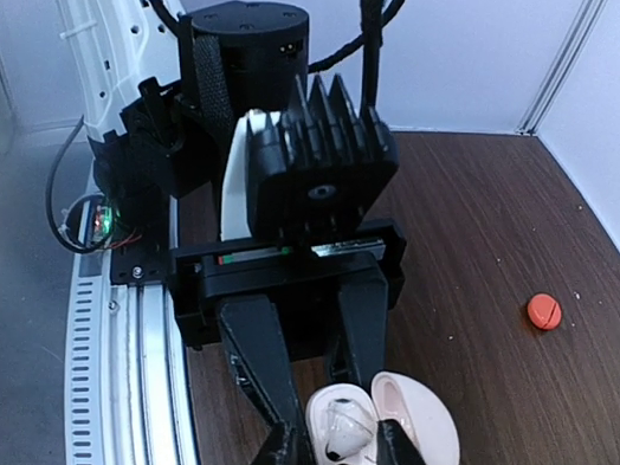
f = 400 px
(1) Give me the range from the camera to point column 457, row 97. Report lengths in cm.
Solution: Looks like 70.3cm.
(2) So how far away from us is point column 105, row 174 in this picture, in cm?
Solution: Estimated at 36.1cm.
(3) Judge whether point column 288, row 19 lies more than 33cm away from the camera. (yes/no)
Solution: No
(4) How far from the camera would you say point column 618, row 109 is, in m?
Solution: That's 0.554m.
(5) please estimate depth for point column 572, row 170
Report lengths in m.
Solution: About 0.687m from the camera.
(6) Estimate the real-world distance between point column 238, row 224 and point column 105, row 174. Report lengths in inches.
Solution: Best guess: 10.7in.
